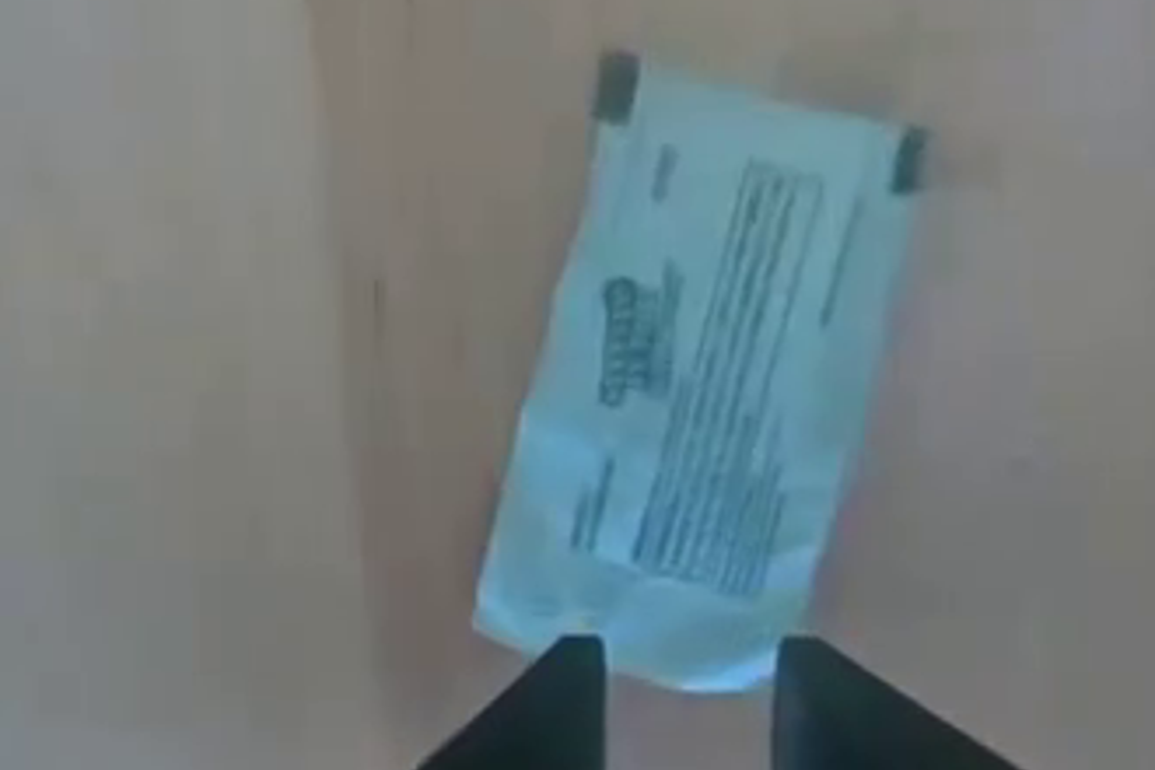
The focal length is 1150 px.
Question: Please tell me how long the pale Stevia packet located at <698, 407> is. I need it in cm. Tell me briefly.
Answer: Taking its longest dimension, the pale Stevia packet located at <698, 407> measures about 6cm.

Question: Would the pale Stevia packet located at <698, 407> go between two walls 2cm apart? Reply YES or NO.
Answer: NO

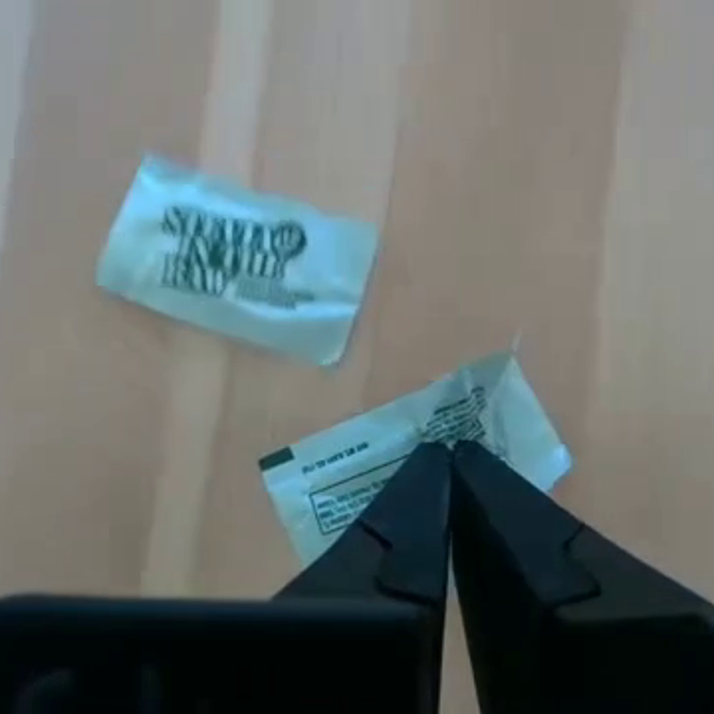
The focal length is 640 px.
Question: Please tell me how long the pale green Stevia packet located at <229, 256> is. I need it in cm. Tell me briefly.
Answer: Taking its longest dimension, the pale green Stevia packet located at <229, 256> measures about 6cm.

Question: Would the pale green Stevia packet located at <229, 256> go between two walls 2cm apart? Reply YES or NO.
Answer: NO

